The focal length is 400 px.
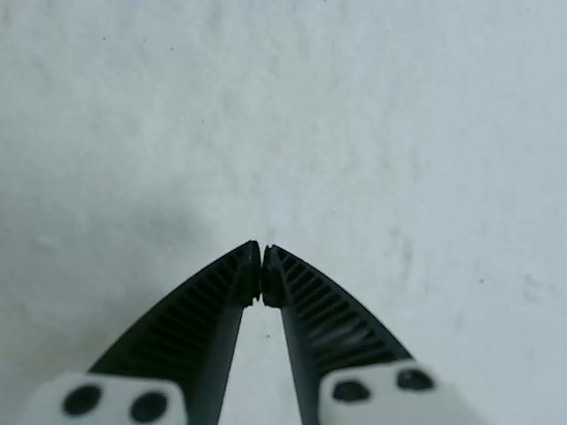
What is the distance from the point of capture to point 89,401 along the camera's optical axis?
73 mm

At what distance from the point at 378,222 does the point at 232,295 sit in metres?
0.11

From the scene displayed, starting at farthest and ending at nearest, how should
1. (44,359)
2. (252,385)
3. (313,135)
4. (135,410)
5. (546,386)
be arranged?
(546,386)
(313,135)
(252,385)
(44,359)
(135,410)

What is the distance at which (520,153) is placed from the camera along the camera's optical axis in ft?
0.79

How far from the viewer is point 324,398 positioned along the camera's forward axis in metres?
0.07

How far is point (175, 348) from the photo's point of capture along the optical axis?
8.9 cm

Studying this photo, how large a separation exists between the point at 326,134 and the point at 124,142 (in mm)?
89

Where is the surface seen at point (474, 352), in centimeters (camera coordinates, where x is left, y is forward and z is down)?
(-10.0, 20.7, 7.5)

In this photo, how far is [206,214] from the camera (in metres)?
0.16

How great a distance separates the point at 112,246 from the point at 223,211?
4.4cm

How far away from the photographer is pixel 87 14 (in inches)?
6.01

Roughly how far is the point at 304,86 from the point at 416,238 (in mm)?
93

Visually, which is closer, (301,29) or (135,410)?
(135,410)

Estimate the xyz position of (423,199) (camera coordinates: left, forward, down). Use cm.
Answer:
(-7.4, 20.6, -0.3)

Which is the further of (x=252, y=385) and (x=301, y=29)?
(x=301, y=29)

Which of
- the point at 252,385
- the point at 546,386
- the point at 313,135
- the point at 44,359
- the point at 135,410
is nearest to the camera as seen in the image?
the point at 135,410

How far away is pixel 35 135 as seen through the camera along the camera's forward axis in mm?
141

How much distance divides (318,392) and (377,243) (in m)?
0.12

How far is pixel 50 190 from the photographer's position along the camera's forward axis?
14.0 cm

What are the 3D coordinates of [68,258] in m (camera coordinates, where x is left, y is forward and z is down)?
(0.072, 0.139, 0.018)

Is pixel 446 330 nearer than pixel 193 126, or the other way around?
pixel 193 126

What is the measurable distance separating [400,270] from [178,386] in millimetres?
141

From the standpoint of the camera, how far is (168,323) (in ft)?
0.31
